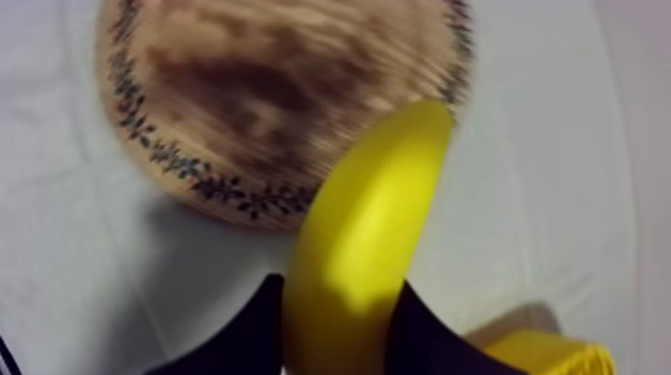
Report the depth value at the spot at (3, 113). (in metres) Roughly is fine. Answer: About 0.24 metres from the camera.
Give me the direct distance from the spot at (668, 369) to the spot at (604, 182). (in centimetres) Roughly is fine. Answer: About 33 centimetres.
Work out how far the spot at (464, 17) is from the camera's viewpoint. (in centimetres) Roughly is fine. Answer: The spot at (464, 17) sits about 32 centimetres away.
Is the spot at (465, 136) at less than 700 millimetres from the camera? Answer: Yes
